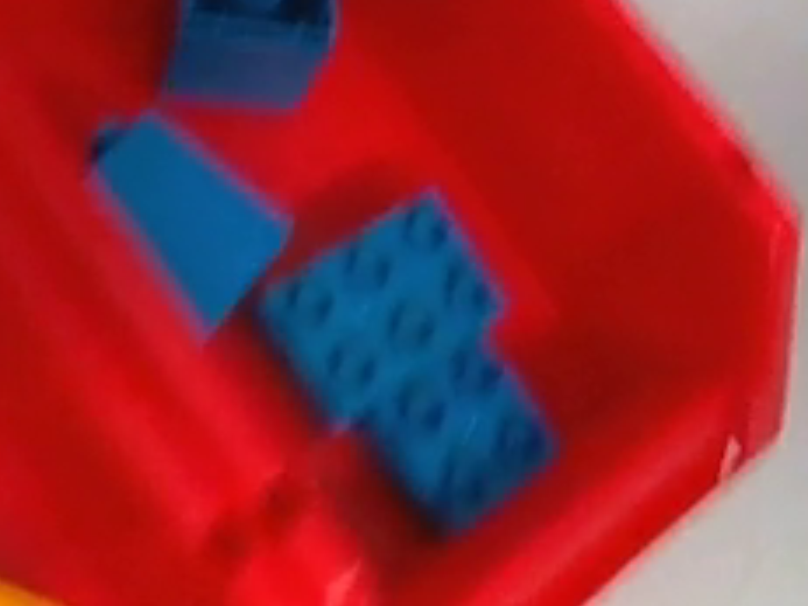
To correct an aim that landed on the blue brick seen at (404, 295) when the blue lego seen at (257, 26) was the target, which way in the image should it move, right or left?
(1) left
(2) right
1
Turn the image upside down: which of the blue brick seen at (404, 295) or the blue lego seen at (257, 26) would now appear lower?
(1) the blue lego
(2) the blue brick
1
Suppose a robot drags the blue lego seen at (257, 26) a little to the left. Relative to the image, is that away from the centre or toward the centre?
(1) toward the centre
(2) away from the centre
2
